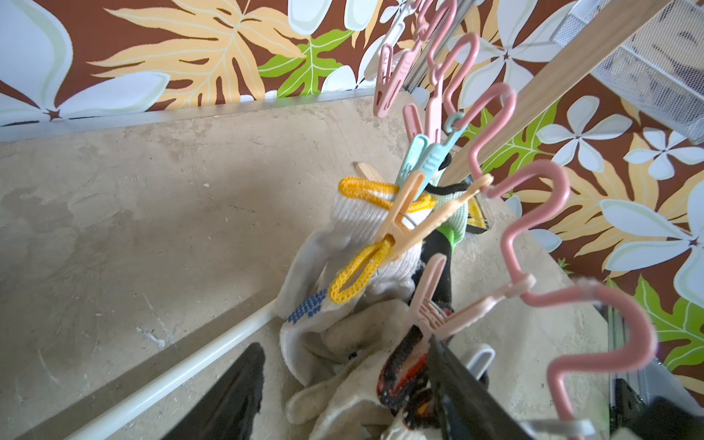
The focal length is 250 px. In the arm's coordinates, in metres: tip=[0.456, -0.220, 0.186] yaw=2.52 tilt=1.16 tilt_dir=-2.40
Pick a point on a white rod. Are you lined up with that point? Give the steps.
White rod: pixel (116, 417)
Going straight down, the gripper lands at: (268, 388)
Gap right in the image ≈ -0.101 m
Gap up in the image ≈ -0.019 m
Image right, in the arm's axes = (cos(yaw), sin(yaw)) = (cos(2.52), sin(2.52)) = (-0.813, 0.582)
Image up, in the arm's axes = (-sin(yaw), cos(yaw)) = (-0.582, -0.813)
Move = gap right · image right + gap up · image up = -0.101 · (-0.813, 0.582) + (-0.019) · (-0.582, -0.813) = (0.093, -0.043) m
Goal = tip + move = (0.456, -0.220) + (0.093, -0.043) = (0.549, -0.263) m
Distance to move = √(0.093² + (-0.043)²) = 0.102 m
Lined up (within 0.02 m)? 0.102 ≥ 0.02, so no
